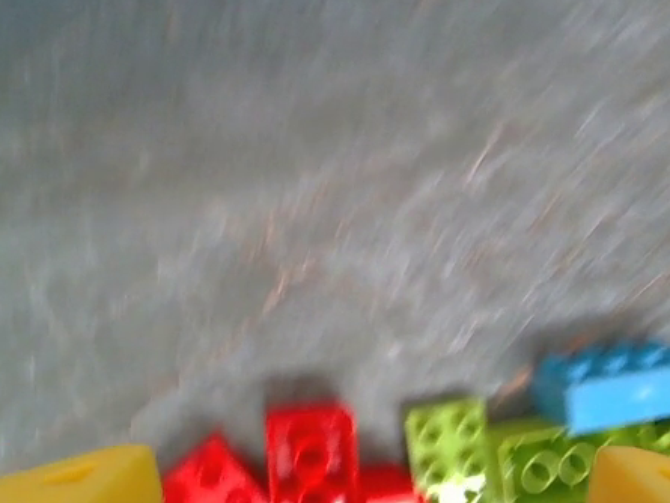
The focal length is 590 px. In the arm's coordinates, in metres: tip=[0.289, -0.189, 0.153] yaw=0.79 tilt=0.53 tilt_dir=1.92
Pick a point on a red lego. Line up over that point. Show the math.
Red lego: at (309, 440)
Spot straight below the gripper: (289, 351)
Error right in the image ≈ 0.006 m
Error up in the image ≈ -0.030 m
Image right, in the arm's axes = (cos(yaw), sin(yaw)) = (cos(0.79), sin(0.79)) = (0.704, 0.710)
Image up, in the arm's axes = (-sin(yaw), cos(yaw)) = (-0.710, 0.704)
Move = error right · image right + error up · image up = 0.006 · (0.704, 0.710) + (-0.030) · (-0.710, 0.704) = (0.026, -0.017) m
Target = tip + move = (0.289, -0.189) + (0.026, -0.017) = (0.315, -0.206) m
Length of the move = √(0.026² + (-0.017)²) = 0.031 m
Lined up to begin with (within 0.02 m)? 0.031 ≥ 0.02, so no
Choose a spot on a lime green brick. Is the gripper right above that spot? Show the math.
Lime green brick: at (443, 432)
Spot straight below the gripper: (289, 351)
Error right in the image ≈ 0.058 m
Error up in the image ≈ -0.033 m
Image right, in the arm's axes = (cos(yaw), sin(yaw)) = (cos(0.79), sin(0.79)) = (0.704, 0.710)
Image up, in the arm's axes = (-sin(yaw), cos(yaw)) = (-0.710, 0.704)
Move = error right · image right + error up · image up = 0.058 · (0.704, 0.710) + (-0.033) · (-0.710, 0.704) = (0.064, 0.018) m
Target = tip + move = (0.289, -0.189) + (0.064, 0.018) = (0.353, -0.171) m
Length of the move = √(0.064² + 0.018²) = 0.066 m
Lined up (within 0.02 m)? 0.066 ≥ 0.02, so no
